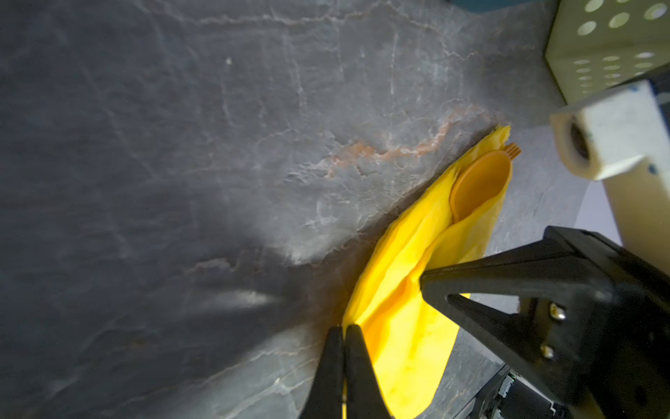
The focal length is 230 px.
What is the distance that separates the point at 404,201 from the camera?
5.04 inches

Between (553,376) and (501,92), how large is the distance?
0.161 meters

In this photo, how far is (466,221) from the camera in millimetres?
150

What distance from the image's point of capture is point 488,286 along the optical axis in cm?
12.7

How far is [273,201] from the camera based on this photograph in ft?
0.273

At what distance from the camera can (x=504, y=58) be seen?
15.7cm

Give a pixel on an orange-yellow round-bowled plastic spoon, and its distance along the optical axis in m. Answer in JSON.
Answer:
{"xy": [478, 185], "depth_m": 0.151}

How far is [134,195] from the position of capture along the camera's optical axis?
0.198 feet

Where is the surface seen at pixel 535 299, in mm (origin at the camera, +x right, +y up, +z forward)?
(112, -50, 135)

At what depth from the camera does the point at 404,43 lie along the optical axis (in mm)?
102

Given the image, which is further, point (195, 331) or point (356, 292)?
point (356, 292)

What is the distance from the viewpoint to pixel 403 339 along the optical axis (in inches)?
5.81

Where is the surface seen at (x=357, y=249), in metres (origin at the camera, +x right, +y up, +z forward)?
(0.009, -0.020, 0.115)

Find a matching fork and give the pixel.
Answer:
(513, 149)

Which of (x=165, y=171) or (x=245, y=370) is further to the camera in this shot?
(x=245, y=370)

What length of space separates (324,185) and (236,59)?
4.8 cm

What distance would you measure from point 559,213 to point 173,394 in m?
0.518

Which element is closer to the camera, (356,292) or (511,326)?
(356,292)

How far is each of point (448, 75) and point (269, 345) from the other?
0.491 ft
